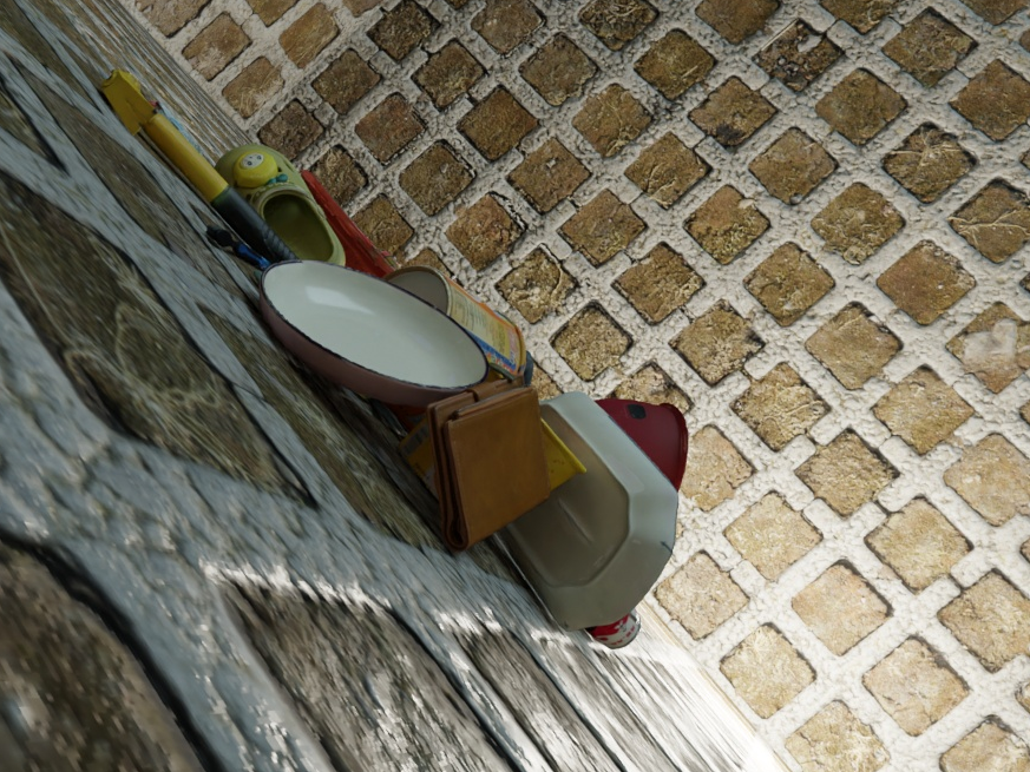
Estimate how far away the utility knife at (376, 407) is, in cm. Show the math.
Opposite edges: (257, 262), (395, 434)
Physical span across the view ≈ 19.4 cm
Span in pixels = √((395 - 257)² + (434 - 262)²) = 221 px
Focal length ≈ 1080 px
Distance = focal length × physical span / span in pixels = 1080 × 19.4 / 221 = 94.8 cm
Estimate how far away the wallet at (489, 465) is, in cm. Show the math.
Opposite edges: (485, 381), (484, 539)
Physical span across the view ≈ 11.6 cm
Span in pixels = √((485 - 484)² + (539 - 381)²) = 158 px
Distance = focal length × physical span / span in pixels = 1080 × 11.6 / 158 = 79.3 cm
